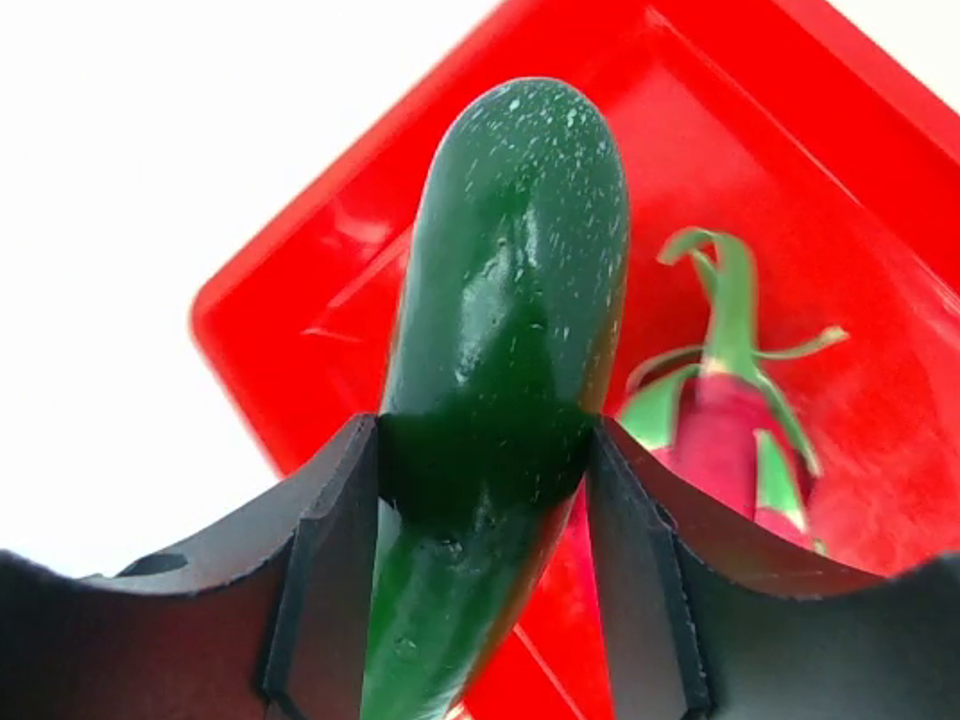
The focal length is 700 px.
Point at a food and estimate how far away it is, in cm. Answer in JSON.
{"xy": [504, 348], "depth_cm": 11.6}
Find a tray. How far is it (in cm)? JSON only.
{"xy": [765, 128], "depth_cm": 32.1}
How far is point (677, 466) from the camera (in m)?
0.242
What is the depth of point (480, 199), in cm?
11.7
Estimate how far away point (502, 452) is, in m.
0.122
